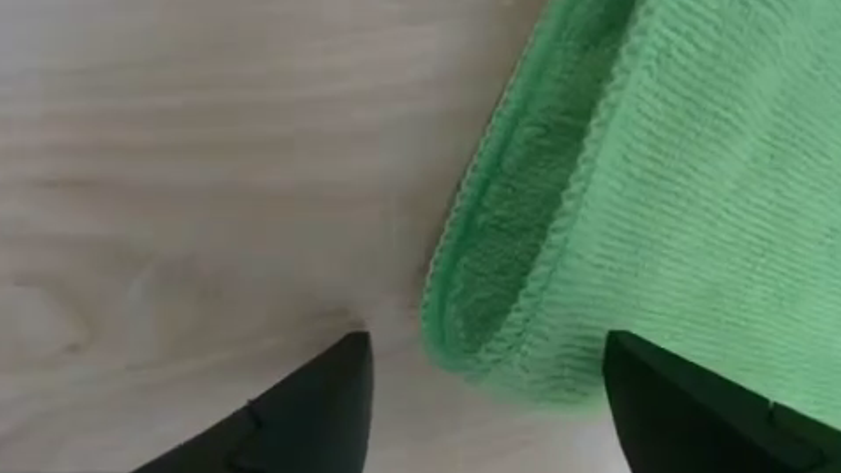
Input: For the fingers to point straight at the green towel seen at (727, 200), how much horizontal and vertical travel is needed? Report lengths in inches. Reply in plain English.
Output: 2.1 in right and 1.0 in up to line up with the green towel.
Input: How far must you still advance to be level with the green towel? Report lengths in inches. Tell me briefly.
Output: Approx. 1.0 in.
